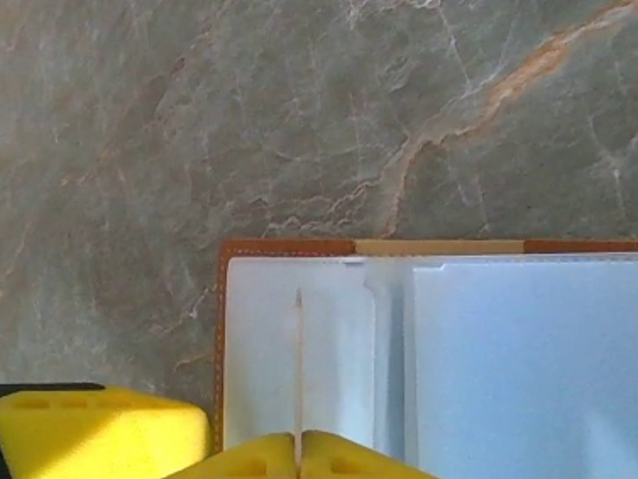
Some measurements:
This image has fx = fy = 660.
* **lens-to-spot at pixel (x=207, y=435) distance:** 8.0 inches
* **camera proximity the spot at pixel (x=466, y=462) vs the spot at pixel (x=334, y=185):** the spot at pixel (x=466, y=462)
* **d(the spot at pixel (x=579, y=12), the spot at pixel (x=466, y=462)):** 3.4 inches
* **measured depth of the spot at pixel (x=429, y=51):** 5.8 inches
* **distance camera to the spot at pixel (x=369, y=219):** 6.3 inches
